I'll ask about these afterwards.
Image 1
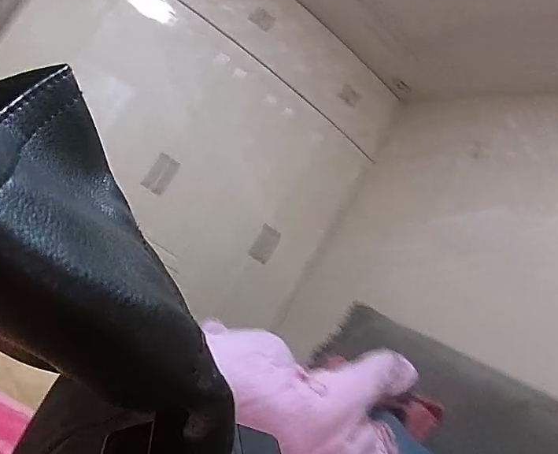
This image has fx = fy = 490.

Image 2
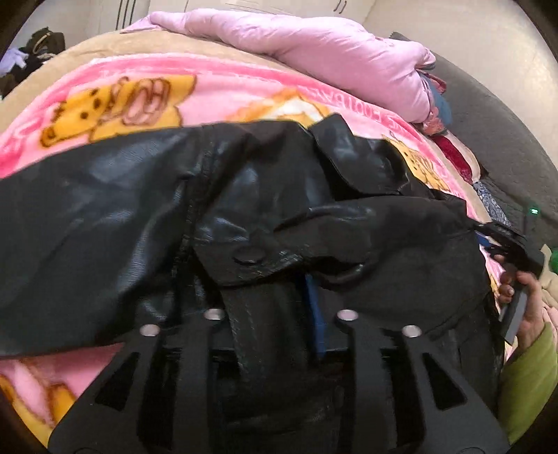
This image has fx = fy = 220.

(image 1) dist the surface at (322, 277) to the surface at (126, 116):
1.58 meters
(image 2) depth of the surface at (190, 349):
0.06 meters
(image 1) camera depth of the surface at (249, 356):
1.02 meters
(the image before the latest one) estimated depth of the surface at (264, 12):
2.88 meters
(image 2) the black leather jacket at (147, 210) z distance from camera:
0.11 meters
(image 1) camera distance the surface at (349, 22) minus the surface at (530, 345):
1.18 meters
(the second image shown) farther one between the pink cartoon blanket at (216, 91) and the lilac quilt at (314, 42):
The lilac quilt
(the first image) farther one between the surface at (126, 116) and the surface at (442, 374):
The surface at (126, 116)
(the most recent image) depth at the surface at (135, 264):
0.09 meters
